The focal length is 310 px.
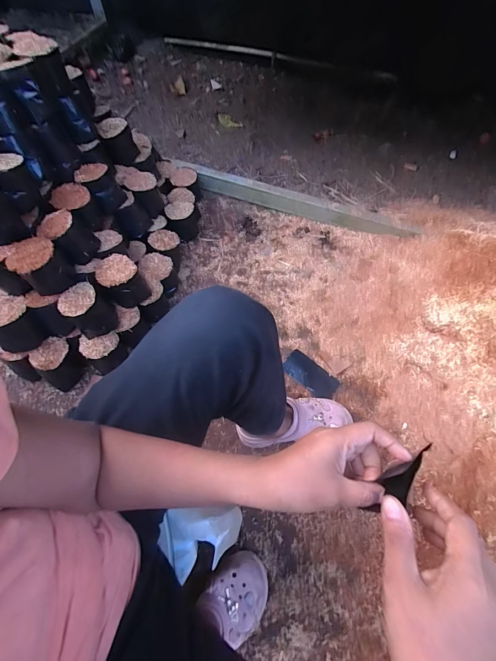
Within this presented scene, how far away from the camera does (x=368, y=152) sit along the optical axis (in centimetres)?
123.8

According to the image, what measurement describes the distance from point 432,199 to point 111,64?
1873mm

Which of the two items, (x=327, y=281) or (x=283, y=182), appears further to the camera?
(x=283, y=182)

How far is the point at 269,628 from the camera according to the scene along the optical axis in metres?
0.567

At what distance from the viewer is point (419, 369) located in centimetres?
75.7

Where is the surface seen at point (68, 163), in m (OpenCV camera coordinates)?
(-0.476, -0.441, 0.814)

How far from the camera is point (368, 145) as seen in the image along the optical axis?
125.1 cm

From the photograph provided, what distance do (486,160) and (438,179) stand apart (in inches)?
13.29

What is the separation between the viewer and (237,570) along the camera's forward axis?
567 millimetres

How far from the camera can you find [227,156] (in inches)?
51.41

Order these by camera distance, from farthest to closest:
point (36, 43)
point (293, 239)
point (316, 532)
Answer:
point (293, 239) → point (36, 43) → point (316, 532)

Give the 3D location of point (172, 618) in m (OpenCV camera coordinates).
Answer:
(-0.083, 0.315, 0.335)

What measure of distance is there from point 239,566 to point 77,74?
1.301 metres

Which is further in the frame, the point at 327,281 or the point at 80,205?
the point at 327,281

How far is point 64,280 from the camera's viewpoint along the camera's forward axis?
73.2cm

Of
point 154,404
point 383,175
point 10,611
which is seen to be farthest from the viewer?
point 383,175

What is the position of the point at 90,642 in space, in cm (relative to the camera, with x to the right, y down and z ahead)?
(-15.1, 29.9, 29.5)

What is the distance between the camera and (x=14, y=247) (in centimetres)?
66.0

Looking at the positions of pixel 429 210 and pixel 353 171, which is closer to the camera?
pixel 429 210

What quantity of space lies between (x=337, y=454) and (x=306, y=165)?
123.7 centimetres

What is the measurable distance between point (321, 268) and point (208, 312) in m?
0.730

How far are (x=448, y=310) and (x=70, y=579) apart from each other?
83.3 centimetres

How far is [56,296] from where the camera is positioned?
716 mm
